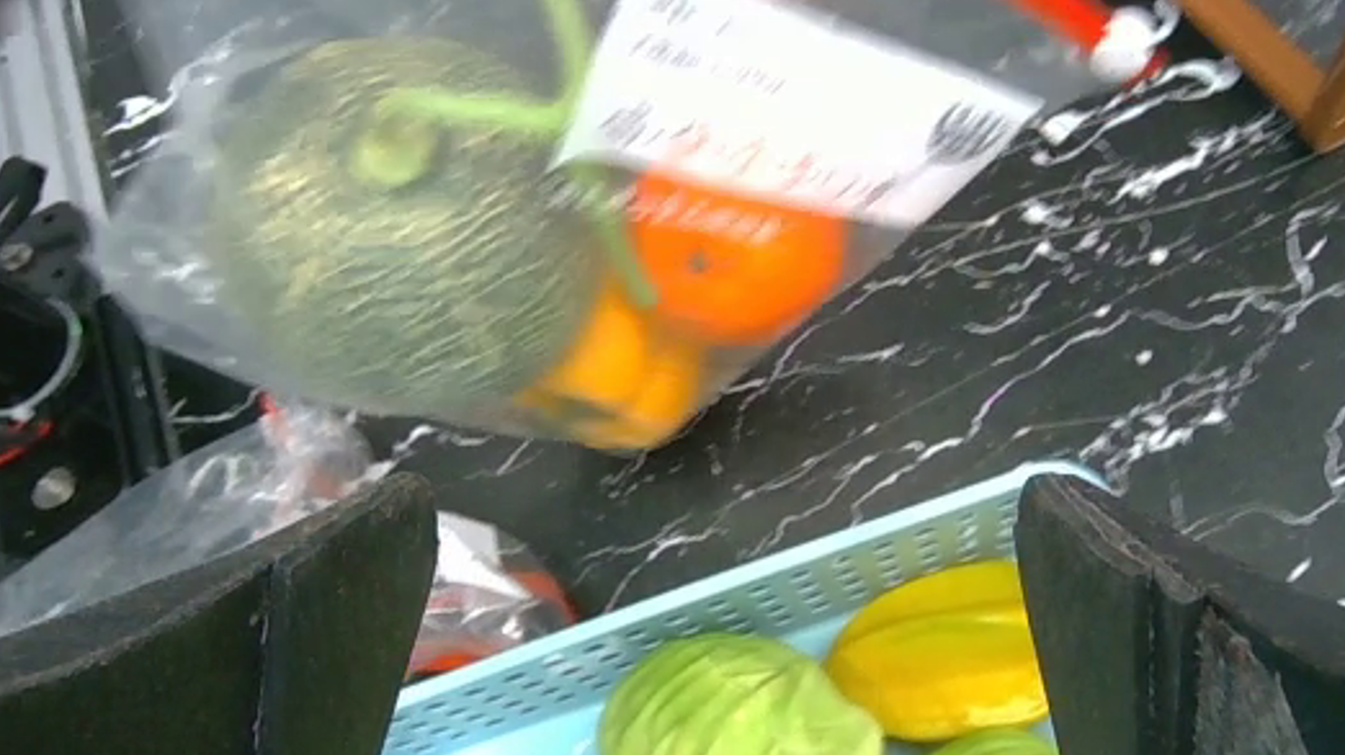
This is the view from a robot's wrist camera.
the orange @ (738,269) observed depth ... 29.0 cm
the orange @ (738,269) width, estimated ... 6.1 cm
